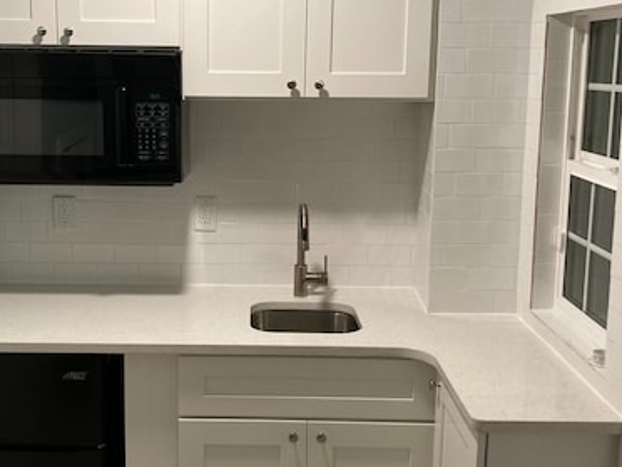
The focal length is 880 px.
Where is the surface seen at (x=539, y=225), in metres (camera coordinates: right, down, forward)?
(0.68, -0.03, 2.72)

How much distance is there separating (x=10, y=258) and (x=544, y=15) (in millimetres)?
1932

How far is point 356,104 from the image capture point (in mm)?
3055

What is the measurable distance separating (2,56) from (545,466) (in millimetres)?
1864

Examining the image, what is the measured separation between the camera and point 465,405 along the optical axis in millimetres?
2154

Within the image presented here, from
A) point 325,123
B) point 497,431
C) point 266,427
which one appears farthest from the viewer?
point 325,123

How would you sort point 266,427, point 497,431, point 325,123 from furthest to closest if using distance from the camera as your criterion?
point 325,123
point 266,427
point 497,431

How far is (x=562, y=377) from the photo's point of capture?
2.36m

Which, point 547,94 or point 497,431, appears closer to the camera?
point 497,431

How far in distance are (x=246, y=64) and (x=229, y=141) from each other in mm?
413

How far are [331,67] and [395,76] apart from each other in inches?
7.8

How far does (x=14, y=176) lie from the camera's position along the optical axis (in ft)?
8.70

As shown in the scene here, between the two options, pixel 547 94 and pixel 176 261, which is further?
pixel 176 261

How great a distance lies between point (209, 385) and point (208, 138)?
3.00ft

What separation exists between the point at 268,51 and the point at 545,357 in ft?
3.95

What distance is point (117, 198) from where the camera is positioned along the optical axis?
120 inches

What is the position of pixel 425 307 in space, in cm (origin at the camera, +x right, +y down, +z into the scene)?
(37, 24, 293)

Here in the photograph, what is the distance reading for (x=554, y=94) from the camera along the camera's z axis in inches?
104

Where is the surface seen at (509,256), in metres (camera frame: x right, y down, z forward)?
(0.62, 0.07, 2.86)

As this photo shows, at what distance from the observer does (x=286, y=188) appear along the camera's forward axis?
3101 mm

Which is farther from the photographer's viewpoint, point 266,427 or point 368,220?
point 368,220

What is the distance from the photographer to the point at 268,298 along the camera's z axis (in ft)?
9.89

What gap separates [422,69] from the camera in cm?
275
